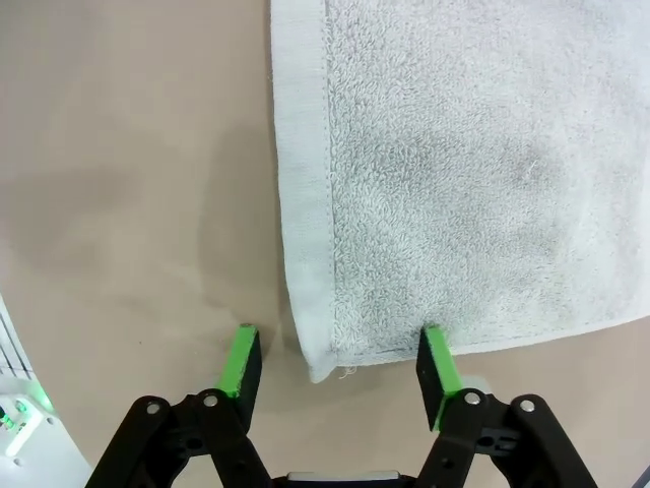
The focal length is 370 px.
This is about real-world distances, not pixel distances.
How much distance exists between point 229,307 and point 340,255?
49 mm

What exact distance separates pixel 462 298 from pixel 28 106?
0.200 m

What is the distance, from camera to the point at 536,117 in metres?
0.119

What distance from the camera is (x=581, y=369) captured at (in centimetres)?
17.2

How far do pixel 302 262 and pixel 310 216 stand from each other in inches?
0.72

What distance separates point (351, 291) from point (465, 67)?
9.5 cm

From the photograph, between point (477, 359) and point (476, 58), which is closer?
point (476, 58)

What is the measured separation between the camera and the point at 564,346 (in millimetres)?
163

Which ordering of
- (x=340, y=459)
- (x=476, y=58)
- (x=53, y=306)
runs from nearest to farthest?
(x=476, y=58), (x=53, y=306), (x=340, y=459)

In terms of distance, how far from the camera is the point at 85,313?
0.142m

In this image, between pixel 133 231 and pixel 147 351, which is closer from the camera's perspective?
pixel 133 231

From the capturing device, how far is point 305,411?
0.545ft

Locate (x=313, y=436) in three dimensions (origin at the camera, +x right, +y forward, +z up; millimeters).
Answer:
(-7, 174, -95)

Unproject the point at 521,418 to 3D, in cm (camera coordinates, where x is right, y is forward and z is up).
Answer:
(5.4, 8.4, -4.6)

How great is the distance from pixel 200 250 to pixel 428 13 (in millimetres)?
119

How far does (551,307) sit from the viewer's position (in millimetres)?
152

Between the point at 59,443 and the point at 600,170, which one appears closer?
the point at 600,170

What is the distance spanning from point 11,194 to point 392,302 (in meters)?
0.175

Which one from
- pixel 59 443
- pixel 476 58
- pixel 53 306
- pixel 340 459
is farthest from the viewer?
pixel 59 443

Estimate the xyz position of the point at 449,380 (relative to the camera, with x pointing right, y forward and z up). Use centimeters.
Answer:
(3.8, 10.5, -4.0)

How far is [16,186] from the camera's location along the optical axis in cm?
11.7

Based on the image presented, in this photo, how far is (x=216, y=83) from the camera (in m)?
0.111

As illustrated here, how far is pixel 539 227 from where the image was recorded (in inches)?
5.36
